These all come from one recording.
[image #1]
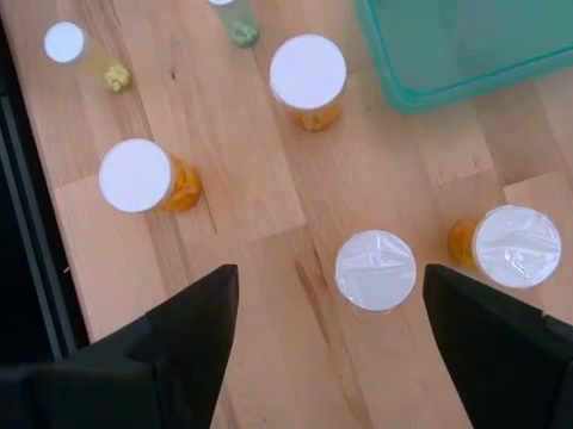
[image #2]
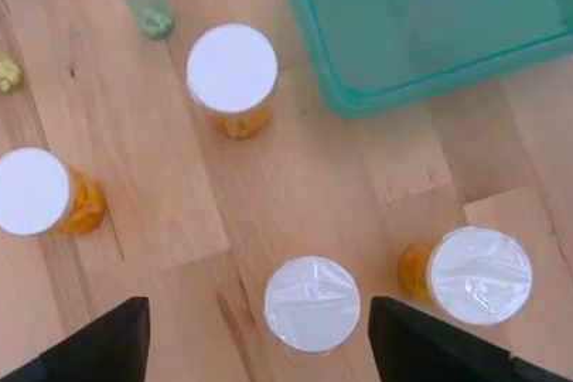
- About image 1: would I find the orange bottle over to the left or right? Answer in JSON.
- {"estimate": "right"}
